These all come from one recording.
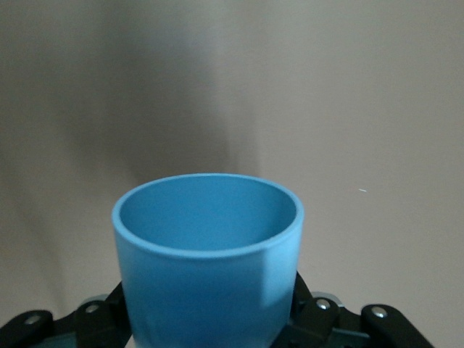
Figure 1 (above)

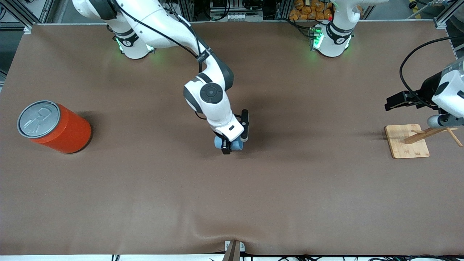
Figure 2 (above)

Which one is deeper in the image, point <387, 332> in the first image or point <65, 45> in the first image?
The farther one is point <65, 45> in the first image.
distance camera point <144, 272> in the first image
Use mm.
Depth: 93 millimeters.
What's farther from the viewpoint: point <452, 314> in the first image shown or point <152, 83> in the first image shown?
Point <452, 314> in the first image shown is further.
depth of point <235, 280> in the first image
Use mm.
Maybe 90 millimeters.
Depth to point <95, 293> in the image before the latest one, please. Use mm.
About 225 millimeters from the camera.
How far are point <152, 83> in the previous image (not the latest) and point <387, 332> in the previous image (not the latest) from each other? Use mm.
214 millimeters
